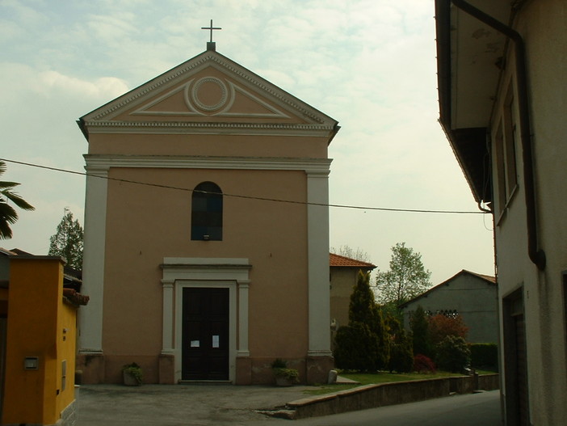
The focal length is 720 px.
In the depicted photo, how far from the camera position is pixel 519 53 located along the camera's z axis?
721 cm

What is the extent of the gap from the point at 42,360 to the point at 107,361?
12.6 metres

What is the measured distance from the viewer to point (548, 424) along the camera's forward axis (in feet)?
23.2

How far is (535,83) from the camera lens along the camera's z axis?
684 centimetres

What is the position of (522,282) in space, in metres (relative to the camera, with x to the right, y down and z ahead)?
(2.82, 0.82, 8.52)

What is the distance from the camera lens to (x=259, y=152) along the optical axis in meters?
22.6

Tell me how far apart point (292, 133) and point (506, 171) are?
42.4ft

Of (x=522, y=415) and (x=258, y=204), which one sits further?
(x=258, y=204)

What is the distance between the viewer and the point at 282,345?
21.7 meters

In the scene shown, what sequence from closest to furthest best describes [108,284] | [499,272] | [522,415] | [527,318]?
[527,318], [522,415], [499,272], [108,284]

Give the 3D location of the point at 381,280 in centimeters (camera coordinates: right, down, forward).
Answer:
(1062, 734, 7794)

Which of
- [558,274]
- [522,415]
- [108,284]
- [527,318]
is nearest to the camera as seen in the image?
[558,274]

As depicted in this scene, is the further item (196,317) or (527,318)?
(196,317)

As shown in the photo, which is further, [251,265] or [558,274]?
[251,265]

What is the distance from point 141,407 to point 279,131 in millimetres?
9960

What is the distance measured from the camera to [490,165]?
1259 centimetres

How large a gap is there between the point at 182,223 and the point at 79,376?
5.33m

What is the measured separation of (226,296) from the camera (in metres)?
22.0

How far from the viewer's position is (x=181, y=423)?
14.3 metres

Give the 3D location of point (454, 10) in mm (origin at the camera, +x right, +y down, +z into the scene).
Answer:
(1724, -2046, 7266)

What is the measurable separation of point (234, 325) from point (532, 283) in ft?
49.0

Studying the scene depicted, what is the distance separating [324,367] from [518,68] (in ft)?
51.0

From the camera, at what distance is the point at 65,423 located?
10.2 meters
